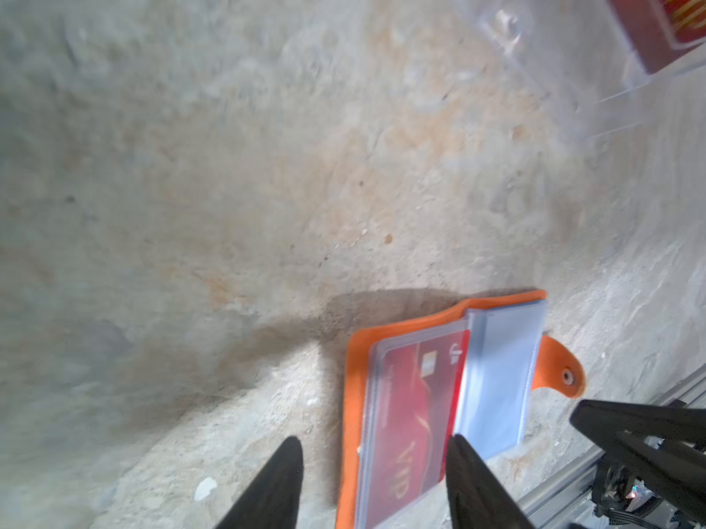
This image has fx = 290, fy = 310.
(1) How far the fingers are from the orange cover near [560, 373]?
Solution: About 16.4 centimetres.
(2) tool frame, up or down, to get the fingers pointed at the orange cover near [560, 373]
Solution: Down.
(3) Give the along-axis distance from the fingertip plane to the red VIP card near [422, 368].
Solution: About 3.8 centimetres.
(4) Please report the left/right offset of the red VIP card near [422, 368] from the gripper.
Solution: Right: 2.3 centimetres.
